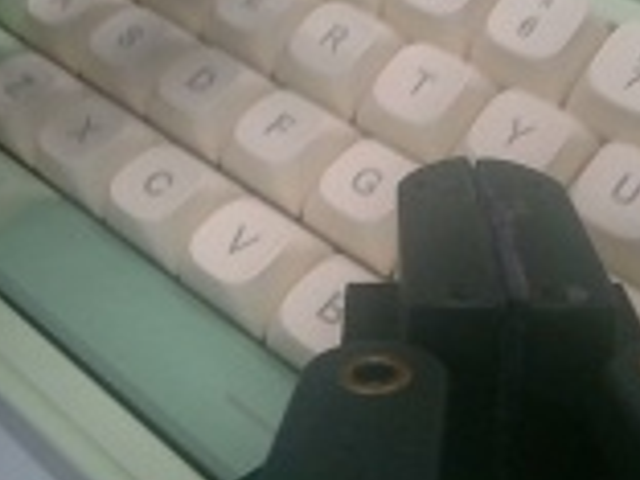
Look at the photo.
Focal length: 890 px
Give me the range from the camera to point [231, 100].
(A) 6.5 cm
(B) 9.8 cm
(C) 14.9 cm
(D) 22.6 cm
(C) 14.9 cm
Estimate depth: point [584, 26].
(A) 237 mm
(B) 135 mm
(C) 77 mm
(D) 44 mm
(B) 135 mm
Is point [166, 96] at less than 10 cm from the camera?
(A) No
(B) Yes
(A) No
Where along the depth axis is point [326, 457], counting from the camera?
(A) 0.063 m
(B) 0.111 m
(A) 0.063 m
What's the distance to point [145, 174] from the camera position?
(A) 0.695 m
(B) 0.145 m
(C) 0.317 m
(B) 0.145 m
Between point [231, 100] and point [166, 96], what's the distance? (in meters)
0.012 m
